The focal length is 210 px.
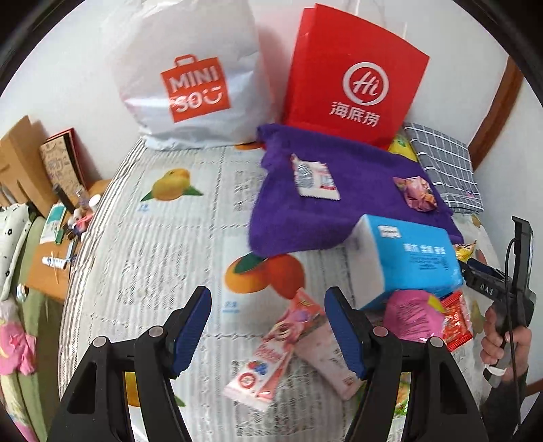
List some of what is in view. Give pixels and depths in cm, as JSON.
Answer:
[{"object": "fruit-print bed cover", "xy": [170, 245], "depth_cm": 21.3}, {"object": "long pink snack packet", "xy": [272, 354], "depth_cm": 14.3}, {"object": "white wrapper", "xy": [314, 177], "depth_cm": 27.7}]

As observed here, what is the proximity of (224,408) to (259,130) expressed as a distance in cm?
36.5

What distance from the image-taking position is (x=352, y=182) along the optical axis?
0.317m

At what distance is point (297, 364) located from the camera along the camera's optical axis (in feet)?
0.537

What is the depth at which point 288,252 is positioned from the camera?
0.227 m

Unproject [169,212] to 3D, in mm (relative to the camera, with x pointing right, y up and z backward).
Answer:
(-120, 29, -237)

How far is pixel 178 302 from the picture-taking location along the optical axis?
0.180 metres

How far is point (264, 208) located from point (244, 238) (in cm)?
4.1

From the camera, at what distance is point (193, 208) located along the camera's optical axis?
0.805 ft

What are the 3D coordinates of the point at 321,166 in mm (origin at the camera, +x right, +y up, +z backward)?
(85, 109, -305)

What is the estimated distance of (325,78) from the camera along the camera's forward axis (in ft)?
0.825

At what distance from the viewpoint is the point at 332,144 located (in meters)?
0.344

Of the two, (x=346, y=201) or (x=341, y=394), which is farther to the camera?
(x=346, y=201)

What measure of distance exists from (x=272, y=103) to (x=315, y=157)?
0.121m

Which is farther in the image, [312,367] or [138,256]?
[138,256]

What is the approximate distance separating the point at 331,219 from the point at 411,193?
7.90 inches

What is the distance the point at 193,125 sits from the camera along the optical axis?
10.63 inches

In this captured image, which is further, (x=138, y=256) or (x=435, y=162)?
(x=435, y=162)
